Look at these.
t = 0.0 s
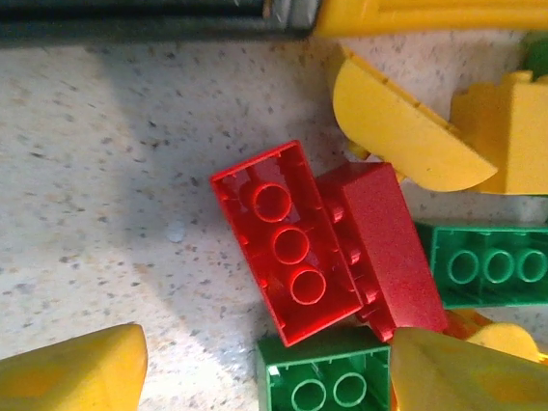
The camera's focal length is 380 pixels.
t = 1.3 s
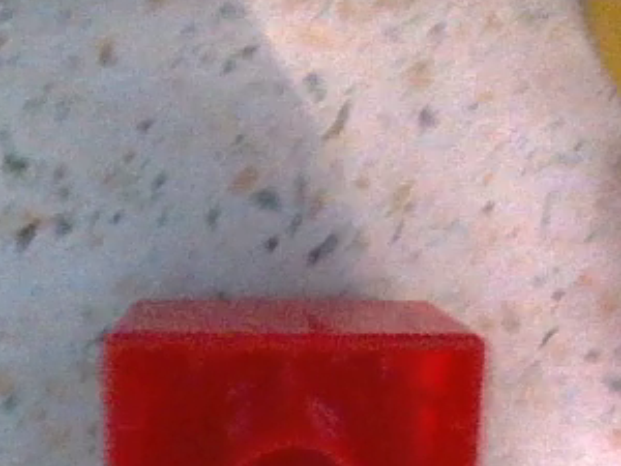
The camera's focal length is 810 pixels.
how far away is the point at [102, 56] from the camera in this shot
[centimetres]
8.5
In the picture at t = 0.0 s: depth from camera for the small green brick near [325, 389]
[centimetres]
14.0
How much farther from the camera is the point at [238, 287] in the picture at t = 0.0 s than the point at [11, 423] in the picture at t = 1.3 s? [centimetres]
6.1
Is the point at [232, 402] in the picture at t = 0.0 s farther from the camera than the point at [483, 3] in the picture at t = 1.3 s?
yes
